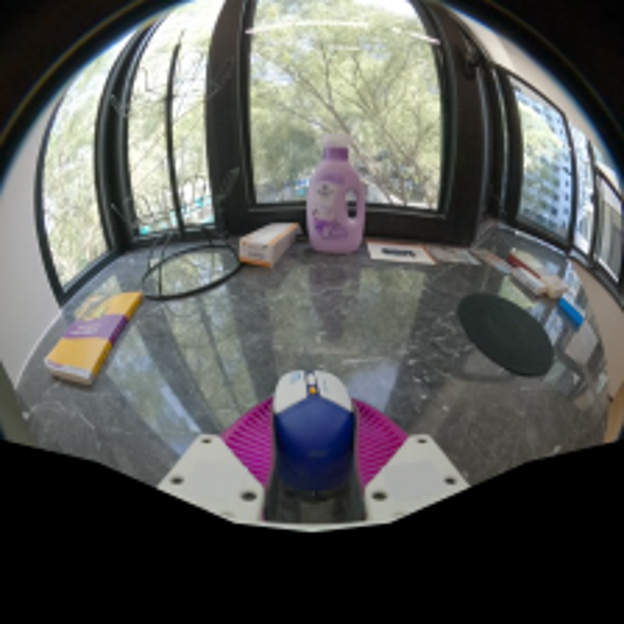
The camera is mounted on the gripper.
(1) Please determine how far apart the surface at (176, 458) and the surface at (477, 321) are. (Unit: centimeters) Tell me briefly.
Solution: approx 44.7 centimeters
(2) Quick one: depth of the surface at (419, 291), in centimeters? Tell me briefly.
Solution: That's 40.8 centimeters.
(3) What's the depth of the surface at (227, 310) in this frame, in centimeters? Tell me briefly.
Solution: Looks like 37.1 centimeters.
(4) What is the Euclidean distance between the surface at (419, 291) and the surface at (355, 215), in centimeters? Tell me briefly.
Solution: That's roughly 24.7 centimeters.
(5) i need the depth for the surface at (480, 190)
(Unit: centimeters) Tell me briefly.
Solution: Estimated at 49.9 centimeters.
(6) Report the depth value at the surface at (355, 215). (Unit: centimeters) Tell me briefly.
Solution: 53.9 centimeters, roughly.
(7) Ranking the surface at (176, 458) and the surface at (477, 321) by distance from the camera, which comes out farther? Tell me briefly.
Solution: The surface at (477, 321) is the more distant one.
